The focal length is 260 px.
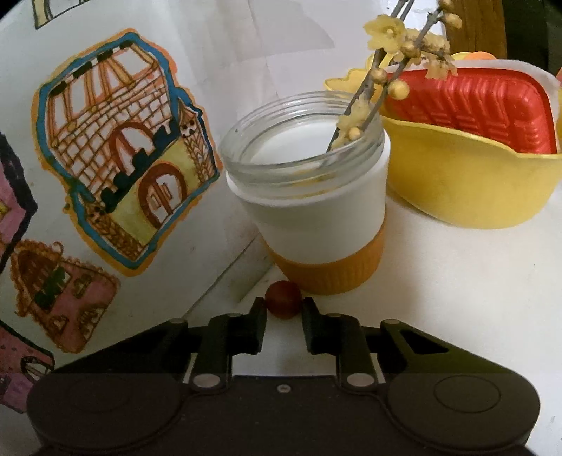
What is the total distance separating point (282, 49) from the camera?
0.138m

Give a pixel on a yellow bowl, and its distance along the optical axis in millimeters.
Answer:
[467,182], 117 millimeters

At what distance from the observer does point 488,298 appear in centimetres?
13.2

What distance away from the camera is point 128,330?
12.1 centimetres

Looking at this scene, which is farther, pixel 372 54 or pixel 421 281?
pixel 372 54

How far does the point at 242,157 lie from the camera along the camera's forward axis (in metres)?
0.124

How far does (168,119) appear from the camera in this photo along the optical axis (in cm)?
10.7

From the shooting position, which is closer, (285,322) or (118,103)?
(118,103)

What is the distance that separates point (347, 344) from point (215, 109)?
0.126 meters

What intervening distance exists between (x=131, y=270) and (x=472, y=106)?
0.219 m

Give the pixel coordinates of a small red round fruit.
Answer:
[283,303]

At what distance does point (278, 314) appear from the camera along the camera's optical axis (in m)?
0.166

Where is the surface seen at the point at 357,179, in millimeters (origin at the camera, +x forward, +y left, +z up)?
(102, -30, 26)

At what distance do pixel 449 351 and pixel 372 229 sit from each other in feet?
0.261

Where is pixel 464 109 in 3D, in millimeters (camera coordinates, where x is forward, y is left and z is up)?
(125, -119, 87)

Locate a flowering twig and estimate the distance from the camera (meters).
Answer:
(386, 33), 0.078 meters

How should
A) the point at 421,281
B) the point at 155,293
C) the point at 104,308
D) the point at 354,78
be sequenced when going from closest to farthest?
1. the point at 104,308
2. the point at 155,293
3. the point at 421,281
4. the point at 354,78

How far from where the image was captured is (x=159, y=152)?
11.0 cm

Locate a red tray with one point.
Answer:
(474,105)

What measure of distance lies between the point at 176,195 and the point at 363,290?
13.0cm

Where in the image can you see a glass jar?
(309, 196)

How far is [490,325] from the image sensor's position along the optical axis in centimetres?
12.1
